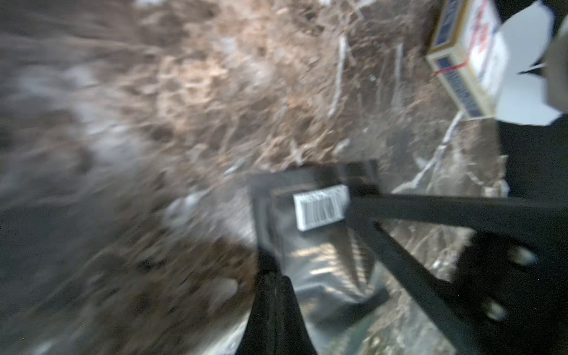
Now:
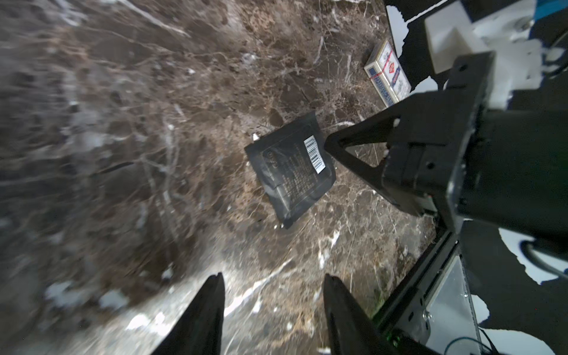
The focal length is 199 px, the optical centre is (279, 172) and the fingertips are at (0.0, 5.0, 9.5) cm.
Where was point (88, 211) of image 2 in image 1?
out of view
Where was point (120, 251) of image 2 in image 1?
out of view
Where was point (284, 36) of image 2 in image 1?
[256, 96]
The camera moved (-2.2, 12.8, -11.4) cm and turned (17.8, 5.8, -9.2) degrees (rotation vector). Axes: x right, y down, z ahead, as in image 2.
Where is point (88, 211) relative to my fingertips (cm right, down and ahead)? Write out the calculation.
In image 1: out of view, so can't triangulate
Depth by eye: about 11.3 cm
Right of the camera = (x - centre x) * depth / focal length = (88 - 279) * 11.3 / 199 = -10.8 cm
Down from the camera = (y - centre y) * depth / focal length = (211 - 172) * 11.3 / 199 = 2.2 cm
Offset = (right, down, depth) - fingertips = (-10.8, 2.2, 11.3) - (0.0, 5.0, 9.5) = (-10.8, -2.8, 1.8) cm
Would the fingertips close on that exact spot? no
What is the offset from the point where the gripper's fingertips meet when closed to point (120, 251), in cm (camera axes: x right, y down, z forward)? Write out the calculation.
In image 1: out of view, so can't triangulate
Depth by eye: about 11.9 cm
Right of the camera: about -9.5 cm
Down from the camera: about 4.4 cm
Offset = (right, down, depth) - fingertips = (-9.5, 4.4, 11.9) - (0.0, 5.0, 9.5) = (-9.5, -0.6, 2.4) cm
Would the fingertips close on that exact spot? no
